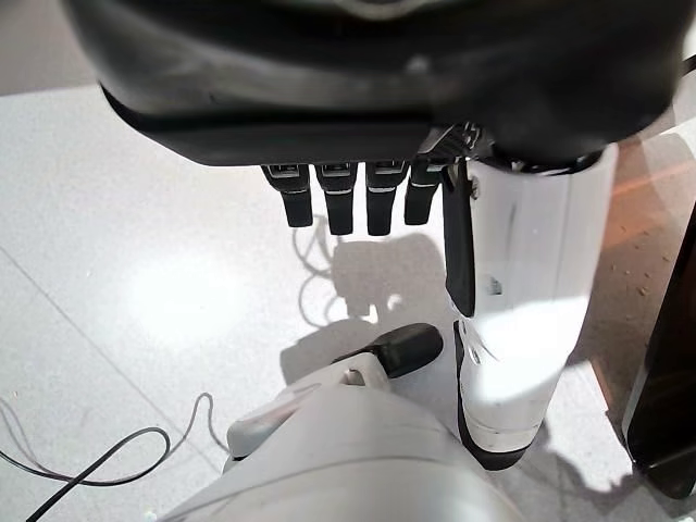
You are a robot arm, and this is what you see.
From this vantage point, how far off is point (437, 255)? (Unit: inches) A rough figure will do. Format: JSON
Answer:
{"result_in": 22}
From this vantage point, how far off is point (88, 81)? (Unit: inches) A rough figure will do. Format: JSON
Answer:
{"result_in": 25}
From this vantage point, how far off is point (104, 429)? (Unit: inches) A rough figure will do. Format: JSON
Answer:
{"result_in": 21}
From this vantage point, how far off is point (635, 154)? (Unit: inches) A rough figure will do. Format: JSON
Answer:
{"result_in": 22}
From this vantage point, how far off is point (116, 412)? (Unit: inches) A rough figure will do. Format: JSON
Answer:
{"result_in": 21}
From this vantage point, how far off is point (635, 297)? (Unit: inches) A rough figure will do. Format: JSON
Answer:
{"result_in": 20}
